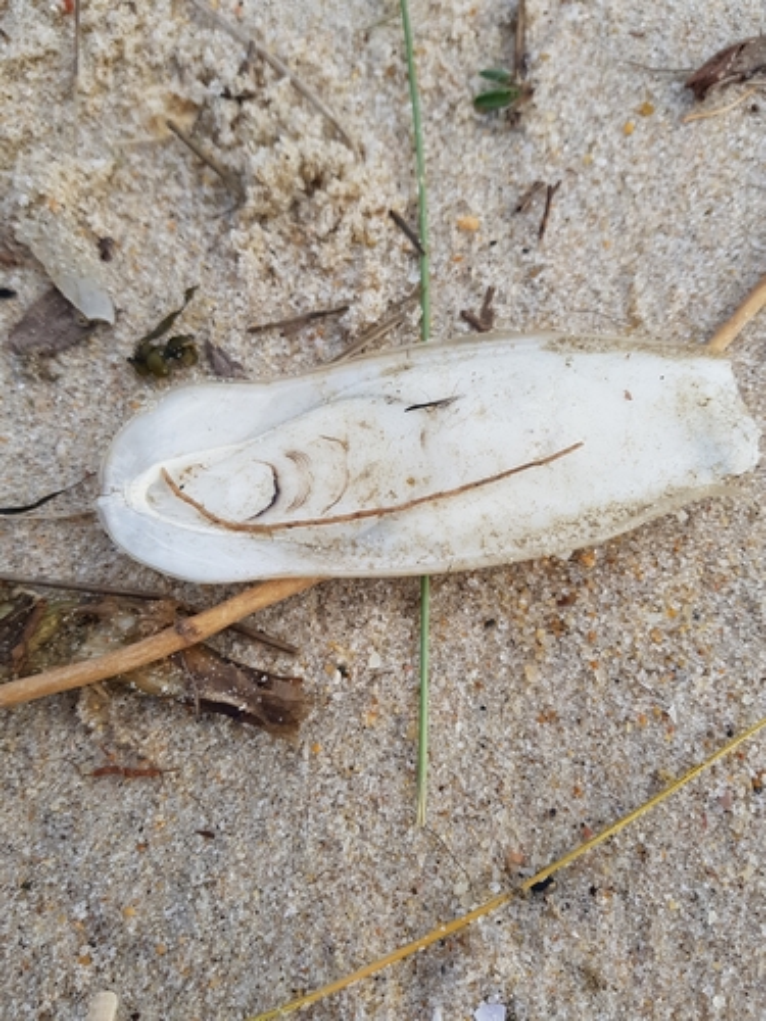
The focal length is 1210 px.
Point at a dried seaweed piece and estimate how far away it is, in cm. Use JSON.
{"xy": [244, 691], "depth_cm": 21.2}
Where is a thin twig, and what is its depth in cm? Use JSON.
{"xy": [368, 511], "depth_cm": 21.0}
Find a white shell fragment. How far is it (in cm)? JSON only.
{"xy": [70, 268], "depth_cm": 23.1}
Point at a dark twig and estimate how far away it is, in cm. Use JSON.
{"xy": [299, 319], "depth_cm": 23.3}
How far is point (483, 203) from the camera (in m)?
0.240
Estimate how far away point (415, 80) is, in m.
0.241
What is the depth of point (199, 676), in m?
0.211
